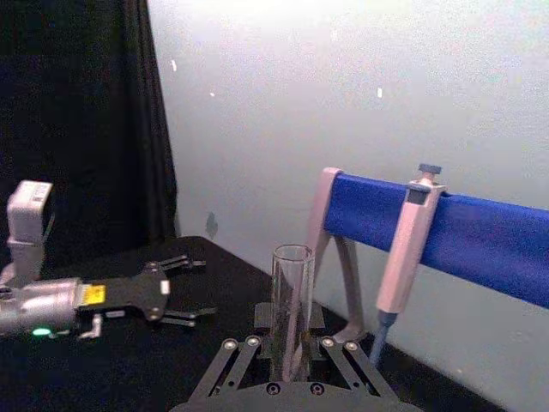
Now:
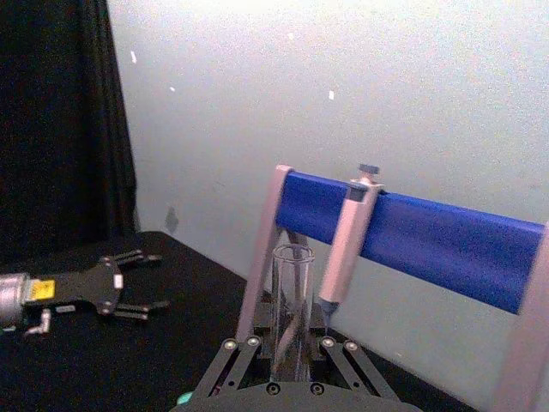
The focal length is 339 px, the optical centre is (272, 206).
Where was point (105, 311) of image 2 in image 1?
[153, 317]
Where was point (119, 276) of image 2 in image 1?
[166, 282]
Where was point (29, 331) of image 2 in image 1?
[82, 336]
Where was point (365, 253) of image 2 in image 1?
[426, 260]
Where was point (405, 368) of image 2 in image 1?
[465, 385]
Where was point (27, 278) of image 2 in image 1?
[79, 283]
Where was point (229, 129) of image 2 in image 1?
[270, 132]
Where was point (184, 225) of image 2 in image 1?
[225, 230]
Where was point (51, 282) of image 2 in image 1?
[102, 287]
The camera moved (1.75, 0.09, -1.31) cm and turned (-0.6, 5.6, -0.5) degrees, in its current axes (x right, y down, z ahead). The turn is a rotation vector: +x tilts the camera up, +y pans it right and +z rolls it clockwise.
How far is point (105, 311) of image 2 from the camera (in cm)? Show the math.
Match in image 1: (153, 317)
Lens distortion: small
With the camera's turn undone = (153, 317) rotated by (0.6, -5.6, 0.5) degrees = (114, 316)
Parallax in x = 114 − 105 = 9 px, too small to triangulate
Depth ≈ 37.4 cm
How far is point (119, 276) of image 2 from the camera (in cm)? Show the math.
Match in image 1: (166, 282)
Lens distortion: small
With the camera's turn undone = (166, 282) rotated by (0.6, -5.6, 0.5) degrees = (128, 280)
Parallax in x = 128 − 119 = 9 px, too small to triangulate
Depth ≈ 41.4 cm
